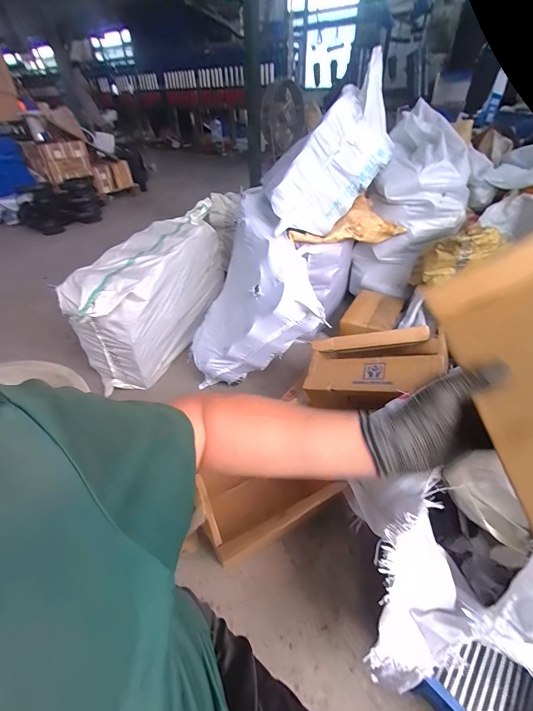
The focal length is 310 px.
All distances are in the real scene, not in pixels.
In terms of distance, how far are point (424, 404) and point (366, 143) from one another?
1.17m

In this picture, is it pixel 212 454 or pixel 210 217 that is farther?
pixel 210 217

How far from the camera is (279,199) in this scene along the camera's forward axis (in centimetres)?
115.4

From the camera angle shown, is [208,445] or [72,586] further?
[208,445]

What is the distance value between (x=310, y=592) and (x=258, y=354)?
0.68 meters

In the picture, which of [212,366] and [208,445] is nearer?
[208,445]

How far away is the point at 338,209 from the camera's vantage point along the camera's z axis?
1.21m

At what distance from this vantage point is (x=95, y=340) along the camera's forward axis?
116.2cm

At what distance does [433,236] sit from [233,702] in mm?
1501

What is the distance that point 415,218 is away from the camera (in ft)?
4.23

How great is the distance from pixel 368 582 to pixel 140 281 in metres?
1.06

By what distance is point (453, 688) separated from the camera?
59.2 centimetres

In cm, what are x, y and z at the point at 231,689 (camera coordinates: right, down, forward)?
(-3.9, 36.8, 34.3)

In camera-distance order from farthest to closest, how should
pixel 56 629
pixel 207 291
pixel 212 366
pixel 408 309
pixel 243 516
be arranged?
pixel 207 291 > pixel 408 309 > pixel 212 366 > pixel 243 516 > pixel 56 629

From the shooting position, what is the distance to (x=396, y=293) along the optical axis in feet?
4.78

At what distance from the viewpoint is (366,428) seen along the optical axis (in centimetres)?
33.2

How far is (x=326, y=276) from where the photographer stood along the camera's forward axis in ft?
4.20

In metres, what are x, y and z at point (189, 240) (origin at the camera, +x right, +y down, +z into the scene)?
(-0.327, -0.491, 1.323)

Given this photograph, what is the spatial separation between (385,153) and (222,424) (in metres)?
1.24

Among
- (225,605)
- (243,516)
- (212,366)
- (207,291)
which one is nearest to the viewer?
(225,605)

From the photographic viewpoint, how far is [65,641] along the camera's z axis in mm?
141

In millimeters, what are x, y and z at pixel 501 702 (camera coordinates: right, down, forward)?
(438, 647, 579)

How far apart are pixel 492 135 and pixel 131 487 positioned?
7.595 feet
